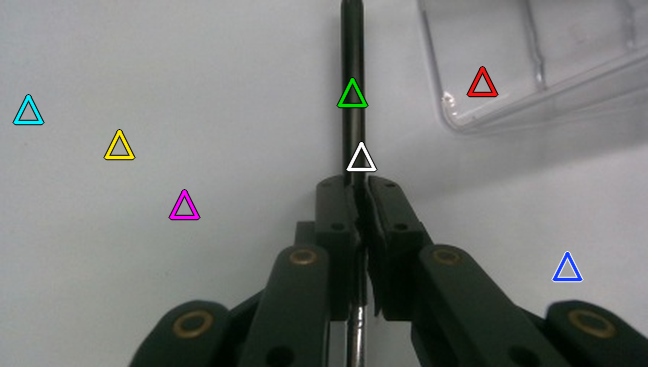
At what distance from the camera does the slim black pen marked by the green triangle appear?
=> Around 9.6cm.
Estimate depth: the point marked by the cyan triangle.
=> Maybe 10.6cm.
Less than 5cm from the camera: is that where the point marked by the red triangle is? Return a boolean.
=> false
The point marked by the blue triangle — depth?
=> I'd estimate 12.3cm.
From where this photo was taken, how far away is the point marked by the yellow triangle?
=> Close to 10.9cm.
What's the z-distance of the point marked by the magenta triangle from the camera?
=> Depth: 11.0cm.
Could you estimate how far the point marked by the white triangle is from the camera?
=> The camera is 9.8cm from the point marked by the white triangle.
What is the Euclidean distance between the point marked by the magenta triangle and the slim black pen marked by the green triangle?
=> ~6.5cm
